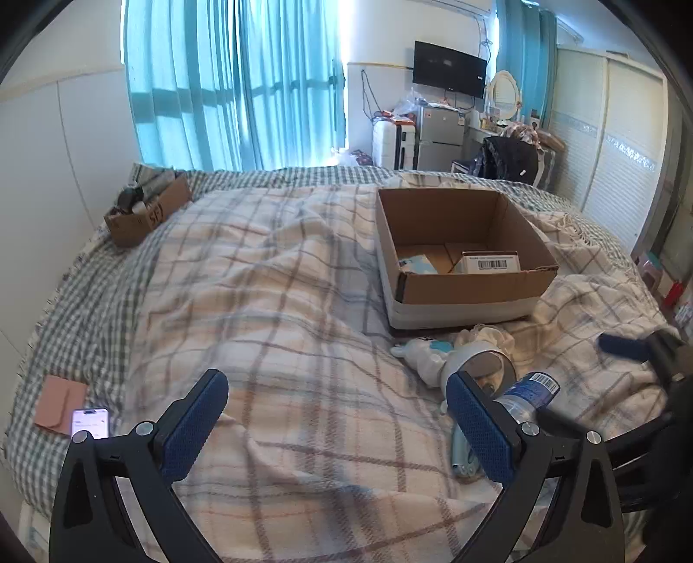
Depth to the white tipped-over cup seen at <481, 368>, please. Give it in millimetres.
236 millimetres.
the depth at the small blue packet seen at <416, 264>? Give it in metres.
0.370 metres.
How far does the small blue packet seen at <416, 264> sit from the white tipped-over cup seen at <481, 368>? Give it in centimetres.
18.2 centimetres.
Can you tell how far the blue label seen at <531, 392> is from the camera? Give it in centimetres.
16.5 centimetres.
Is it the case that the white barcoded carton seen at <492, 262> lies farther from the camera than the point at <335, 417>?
Yes.
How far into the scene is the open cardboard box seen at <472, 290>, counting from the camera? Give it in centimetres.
26.1 centimetres.
